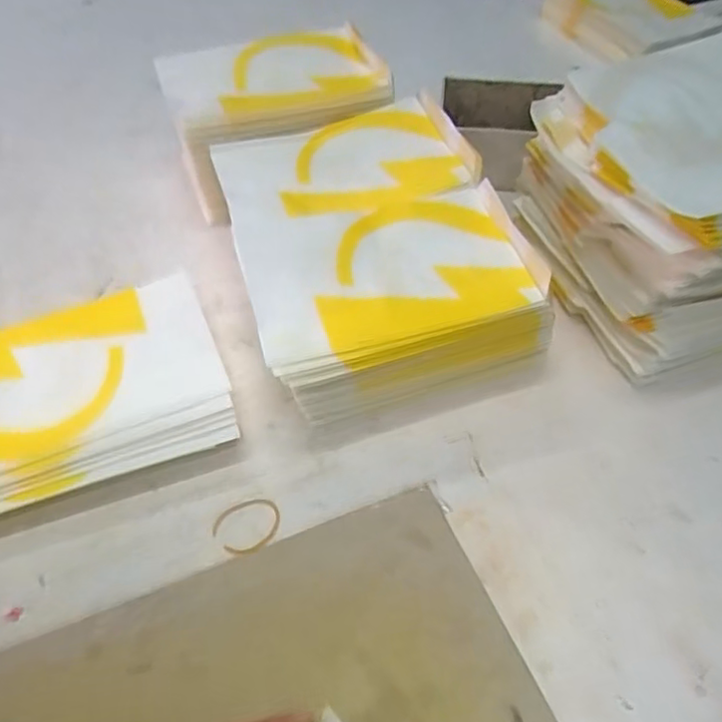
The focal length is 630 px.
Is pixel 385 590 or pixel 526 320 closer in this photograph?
pixel 385 590

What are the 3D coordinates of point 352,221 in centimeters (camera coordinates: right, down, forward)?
(-0.6, -9.5, 43.2)

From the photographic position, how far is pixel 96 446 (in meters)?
0.378

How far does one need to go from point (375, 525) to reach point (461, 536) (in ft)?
0.168

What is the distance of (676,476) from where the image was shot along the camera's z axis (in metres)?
0.396

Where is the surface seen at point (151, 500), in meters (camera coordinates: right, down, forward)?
(-0.130, 0.086, 0.389)

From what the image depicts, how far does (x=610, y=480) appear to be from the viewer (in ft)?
1.295

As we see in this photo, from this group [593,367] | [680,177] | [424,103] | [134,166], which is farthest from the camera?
[134,166]

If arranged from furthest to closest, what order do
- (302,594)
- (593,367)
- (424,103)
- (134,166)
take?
(134,166) → (424,103) → (593,367) → (302,594)

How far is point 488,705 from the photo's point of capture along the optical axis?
313 millimetres

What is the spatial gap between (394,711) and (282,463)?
0.156m

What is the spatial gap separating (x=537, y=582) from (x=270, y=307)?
0.224m

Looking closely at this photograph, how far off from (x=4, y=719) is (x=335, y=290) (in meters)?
0.284

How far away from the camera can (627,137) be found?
401 millimetres

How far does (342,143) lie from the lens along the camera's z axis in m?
0.499

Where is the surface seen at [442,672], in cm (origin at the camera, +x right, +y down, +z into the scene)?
(4.2, 16.1, 32.6)

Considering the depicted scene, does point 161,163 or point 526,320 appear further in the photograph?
point 161,163

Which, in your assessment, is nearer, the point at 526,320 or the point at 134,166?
the point at 526,320

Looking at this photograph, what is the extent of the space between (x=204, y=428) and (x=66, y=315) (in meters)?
0.134

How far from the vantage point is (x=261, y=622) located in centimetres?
34.3

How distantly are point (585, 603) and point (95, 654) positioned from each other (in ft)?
0.870

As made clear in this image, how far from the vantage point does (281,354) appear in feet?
1.200

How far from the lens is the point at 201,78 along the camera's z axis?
0.550m
